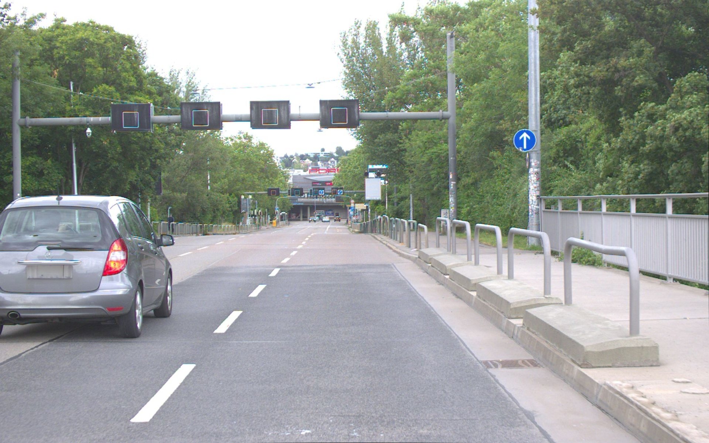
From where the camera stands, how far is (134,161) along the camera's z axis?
78.7m

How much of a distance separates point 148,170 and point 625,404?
231ft

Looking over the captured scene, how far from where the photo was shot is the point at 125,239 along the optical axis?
42.1 feet

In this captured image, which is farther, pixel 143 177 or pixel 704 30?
pixel 143 177

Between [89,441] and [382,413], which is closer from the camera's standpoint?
[89,441]

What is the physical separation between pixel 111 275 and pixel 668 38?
63.6ft

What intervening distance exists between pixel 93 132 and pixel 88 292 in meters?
60.2

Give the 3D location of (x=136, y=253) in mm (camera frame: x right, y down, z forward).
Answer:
(-2263, 378, 13289)

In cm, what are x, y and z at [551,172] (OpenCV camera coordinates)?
(612, -134, 3884)

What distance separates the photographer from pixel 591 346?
397 inches

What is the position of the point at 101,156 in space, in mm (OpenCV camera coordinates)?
(-14209, -3391, 71746)

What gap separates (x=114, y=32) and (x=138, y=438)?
6797 cm

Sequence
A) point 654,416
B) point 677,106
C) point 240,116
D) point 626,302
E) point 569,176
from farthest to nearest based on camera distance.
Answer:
1. point 240,116
2. point 569,176
3. point 677,106
4. point 626,302
5. point 654,416

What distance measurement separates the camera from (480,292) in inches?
713

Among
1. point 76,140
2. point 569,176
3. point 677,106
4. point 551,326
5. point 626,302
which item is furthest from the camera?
point 76,140

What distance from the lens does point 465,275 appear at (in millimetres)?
20225

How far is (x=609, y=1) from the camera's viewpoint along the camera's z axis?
2675 centimetres

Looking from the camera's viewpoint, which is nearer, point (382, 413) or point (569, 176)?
point (382, 413)

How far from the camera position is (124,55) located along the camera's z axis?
233ft

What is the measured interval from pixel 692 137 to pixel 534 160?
17849mm

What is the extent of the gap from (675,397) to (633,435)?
2.22 ft

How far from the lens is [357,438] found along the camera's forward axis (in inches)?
314

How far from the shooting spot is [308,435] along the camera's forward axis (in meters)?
8.19
